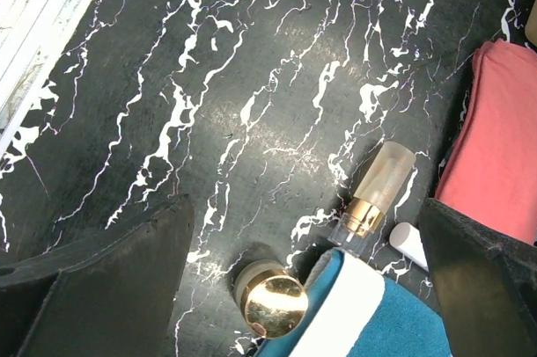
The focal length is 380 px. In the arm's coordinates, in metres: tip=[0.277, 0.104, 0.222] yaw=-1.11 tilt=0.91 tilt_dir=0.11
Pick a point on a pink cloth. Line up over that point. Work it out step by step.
Pink cloth: pixel (508, 149)
Going straight down, the gripper lands at: (212, 167)
Offset right in the picture ≈ 0.340 m
Offset up in the picture ≈ 0.014 m
Picture right, in the arm's axes = (cos(yaw), sin(yaw)) = (cos(-1.11), sin(-1.11)) = (0.445, -0.896)
Picture up, in the arm's axes = (-sin(yaw), cos(yaw)) = (0.896, 0.445)
Move = offset right × picture right + offset up × picture up = 0.340 × (0.445, -0.896) + 0.014 × (0.896, 0.445) = (0.164, -0.298) m
Goal = tip + move = (0.277, 0.104) + (0.164, -0.298) = (0.441, -0.194) m
Length of the move = √(0.164² + (-0.298)²) = 0.340 m
Lined up before the move (within 0.02 m)? 0.340 ≥ 0.02, so no
